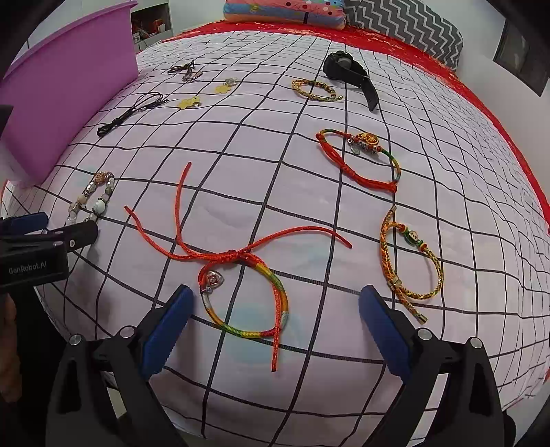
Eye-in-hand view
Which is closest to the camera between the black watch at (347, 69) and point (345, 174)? Point (345, 174).
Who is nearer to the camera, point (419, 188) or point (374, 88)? Point (419, 188).
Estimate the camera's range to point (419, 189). 15.2 centimeters.
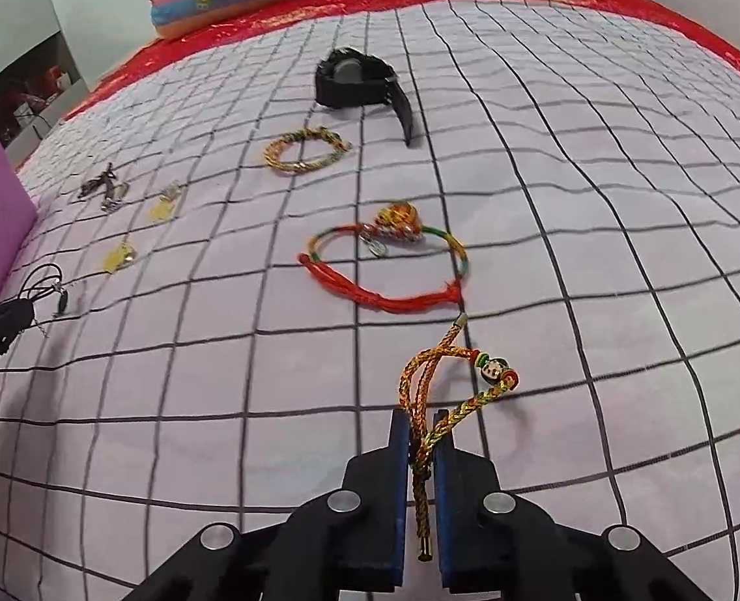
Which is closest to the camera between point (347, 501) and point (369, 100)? Point (347, 501).
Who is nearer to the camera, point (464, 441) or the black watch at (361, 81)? Point (464, 441).
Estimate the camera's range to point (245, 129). 32.3 centimeters.
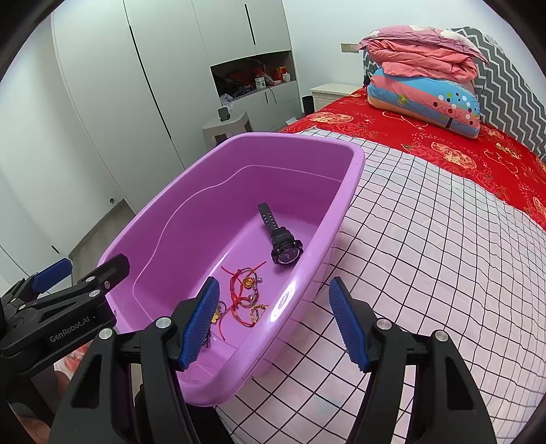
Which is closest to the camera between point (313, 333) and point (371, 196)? Point (313, 333).
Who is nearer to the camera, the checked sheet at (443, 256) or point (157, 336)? Point (157, 336).
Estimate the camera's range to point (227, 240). 42.2 centimeters.
